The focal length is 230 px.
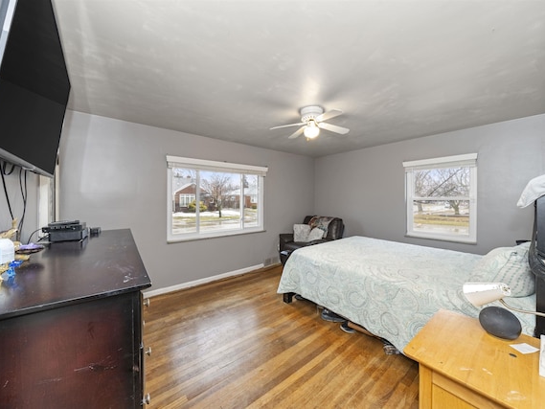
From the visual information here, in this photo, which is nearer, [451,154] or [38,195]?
[38,195]

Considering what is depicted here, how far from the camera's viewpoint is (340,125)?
302 cm

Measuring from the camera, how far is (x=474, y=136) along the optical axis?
9.91 feet

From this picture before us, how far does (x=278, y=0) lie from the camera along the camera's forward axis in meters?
1.18

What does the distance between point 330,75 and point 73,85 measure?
2.24m

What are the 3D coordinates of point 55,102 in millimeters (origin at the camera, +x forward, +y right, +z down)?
(1565, -1414, -663)

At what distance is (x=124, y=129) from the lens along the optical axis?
3.01 meters

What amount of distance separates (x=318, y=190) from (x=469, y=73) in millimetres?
3519

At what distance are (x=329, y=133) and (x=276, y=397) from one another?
3.10 metres

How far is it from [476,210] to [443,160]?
31.6 inches

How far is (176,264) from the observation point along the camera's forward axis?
3451 mm

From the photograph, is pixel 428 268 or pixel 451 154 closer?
pixel 428 268

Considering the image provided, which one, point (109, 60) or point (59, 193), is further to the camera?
point (59, 193)

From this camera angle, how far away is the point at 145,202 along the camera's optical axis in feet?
10.5

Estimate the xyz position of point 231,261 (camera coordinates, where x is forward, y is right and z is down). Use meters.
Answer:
(4.01, -0.69, 0.97)

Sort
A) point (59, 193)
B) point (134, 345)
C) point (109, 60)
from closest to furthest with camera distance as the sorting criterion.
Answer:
point (134, 345) → point (109, 60) → point (59, 193)

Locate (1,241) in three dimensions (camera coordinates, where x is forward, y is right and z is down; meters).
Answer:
(0.93, -1.04, 0.14)

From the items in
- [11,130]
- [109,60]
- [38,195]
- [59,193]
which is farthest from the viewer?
[59,193]

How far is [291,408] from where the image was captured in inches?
58.7

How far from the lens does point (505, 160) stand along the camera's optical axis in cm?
280

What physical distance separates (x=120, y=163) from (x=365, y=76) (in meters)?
2.97

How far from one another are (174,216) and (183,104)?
1.68 meters

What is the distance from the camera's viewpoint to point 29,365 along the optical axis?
2.27ft
